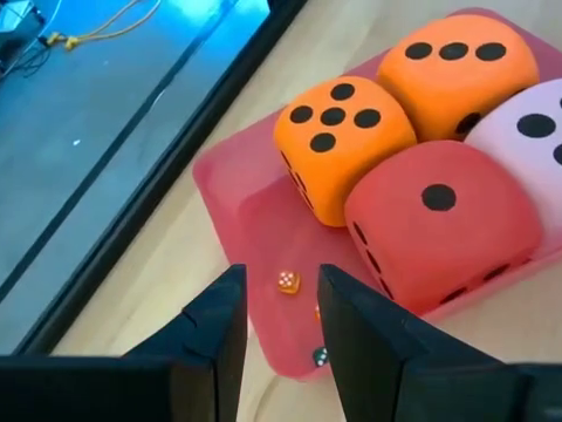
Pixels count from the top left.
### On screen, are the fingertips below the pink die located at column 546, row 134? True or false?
True.

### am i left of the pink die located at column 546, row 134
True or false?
True.

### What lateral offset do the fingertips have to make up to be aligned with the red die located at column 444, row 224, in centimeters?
9.8 cm right.

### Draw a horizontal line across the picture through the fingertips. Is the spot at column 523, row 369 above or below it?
Below.

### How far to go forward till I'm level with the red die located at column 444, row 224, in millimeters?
94 mm.

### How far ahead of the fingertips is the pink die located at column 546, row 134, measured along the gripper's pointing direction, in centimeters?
11.6 cm.

